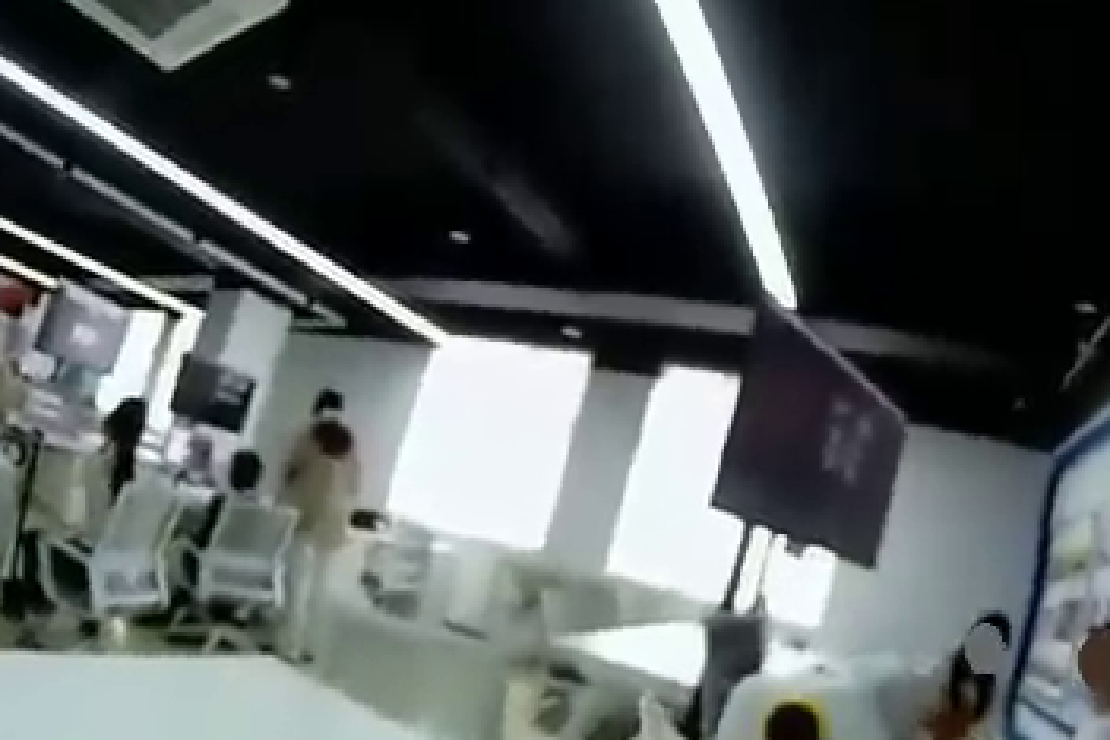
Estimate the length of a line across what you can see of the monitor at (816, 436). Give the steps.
True size: about 35.0 cm
Opposite edges: (790, 541), (838, 354)
Size in the image = sqrt((838 - 790)^2 + (541 - 354)^2) = 193 px
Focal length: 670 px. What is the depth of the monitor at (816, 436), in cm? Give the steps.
Depth = focal length * true size / size in the image = 670 * 35.0 / 193 = 121.5 cm
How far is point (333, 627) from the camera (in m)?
1.235
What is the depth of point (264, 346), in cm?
577.8
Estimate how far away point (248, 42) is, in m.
2.062
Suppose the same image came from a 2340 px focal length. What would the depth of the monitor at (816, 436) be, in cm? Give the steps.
Depth = focal length * true size / size in the image = 2340 * 35.0 / 193 = 424.4 cm
